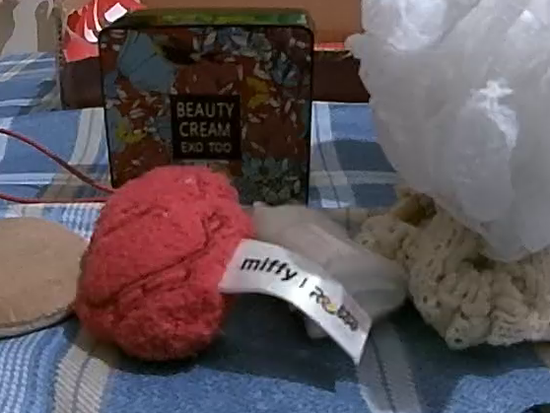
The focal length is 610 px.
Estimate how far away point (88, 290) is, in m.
0.13
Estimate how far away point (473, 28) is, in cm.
10.1
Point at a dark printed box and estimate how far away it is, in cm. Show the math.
Position in the image: (199, 86)
Edge pixels: (103, 105), (310, 107)
Span in pixels = sqrt((310 - 103)**2 + (107 - 105)**2) = 207 px
True span ~ 6.7 cm
Depth = focal length * true span / span in pixels = 610 * 6.7 / 207 = 19.7 cm
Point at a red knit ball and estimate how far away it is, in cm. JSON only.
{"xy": [167, 233], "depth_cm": 13.0}
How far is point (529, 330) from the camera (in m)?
0.13
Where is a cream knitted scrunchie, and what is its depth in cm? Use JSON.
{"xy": [479, 300], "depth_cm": 12.9}
